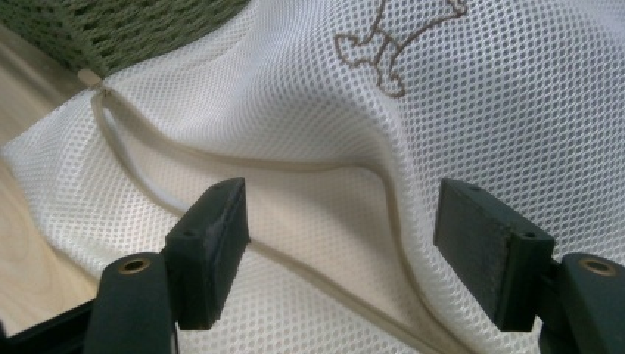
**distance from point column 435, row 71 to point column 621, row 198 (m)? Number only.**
0.103

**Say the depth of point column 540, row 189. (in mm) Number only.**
149

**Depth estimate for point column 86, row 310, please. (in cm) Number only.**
6.3

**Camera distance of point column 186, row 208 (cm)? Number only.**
19.4

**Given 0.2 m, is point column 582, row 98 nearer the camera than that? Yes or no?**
yes

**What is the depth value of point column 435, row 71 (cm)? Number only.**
15.1

